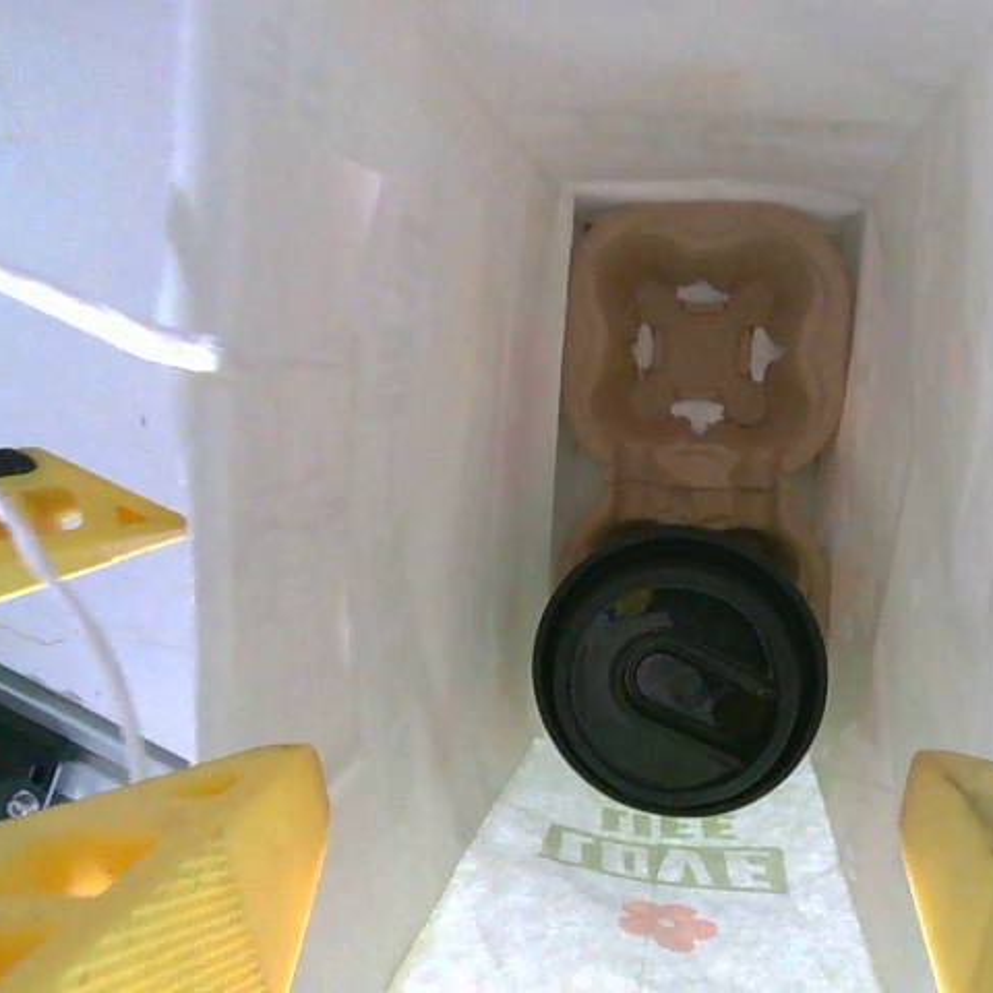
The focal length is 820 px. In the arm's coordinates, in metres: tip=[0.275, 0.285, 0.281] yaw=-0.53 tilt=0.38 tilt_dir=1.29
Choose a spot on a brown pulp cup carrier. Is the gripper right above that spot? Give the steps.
Brown pulp cup carrier: pixel (706, 354)
Where the gripper would land: (661, 562)
Gap right in the image ≈ 0.013 m
Gap up in the image ≈ 0.068 m
Image right, in the arm's axes = (cos(yaw), sin(yaw)) = (cos(-0.53), sin(-0.53)) = (0.863, -0.506)
Image up, in the arm's axes = (-sin(yaw), cos(yaw)) = (0.506, 0.863)
Move = gap right · image right + gap up · image up = 0.013 · (0.863, -0.506) + 0.068 · (0.506, 0.863) = (0.046, 0.052) m
Target = tip + move = (0.275, 0.285) + (0.046, 0.052) = (0.321, 0.337) m
Length of the move = √(0.046² + 0.052²) = 0.069 m
Lined up (within 0.02 m)? 0.069 ≥ 0.02, so no
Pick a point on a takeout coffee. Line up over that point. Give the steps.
Takeout coffee: pixel (679, 669)
Where the gripper would land: (661, 562)
Gap right in the image ≈ 0.005 m
Gap up in the image ≈ -0.031 m
Image right, in the arm's axes = (cos(yaw), sin(yaw)) = (cos(-0.53), sin(-0.53)) = (0.863, -0.506)
Image up, in the arm's axes = (-sin(yaw), cos(yaw)) = (0.506, 0.863)
Move = gap right · image right + gap up · image up = 0.005 · (0.863, -0.506) + (-0.031) · (0.506, 0.863) = (-0.011, -0.029) m
Target = tip + move = (0.275, 0.285) + (-0.011, -0.029) = (0.264, 0.256) m
Length of the move = √((-0.011)² + (-0.029)²) = 0.031 m
Lined up to begin with (within 0.02 m)? 0.031 ≥ 0.02, so no
